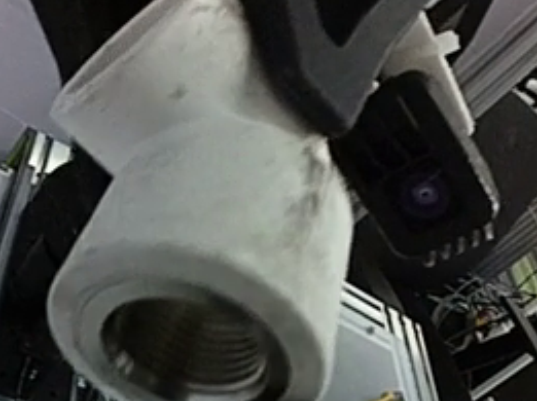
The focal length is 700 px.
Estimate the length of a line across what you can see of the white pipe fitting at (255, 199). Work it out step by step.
Real size ≈ 3.4 cm
Edges: (102, 198), (347, 201)
Apparent size = √((347 - 102)² + (201 - 198)²) = 245 px
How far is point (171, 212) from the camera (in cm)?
8.3
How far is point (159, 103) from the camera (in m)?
0.091
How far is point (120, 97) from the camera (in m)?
0.091
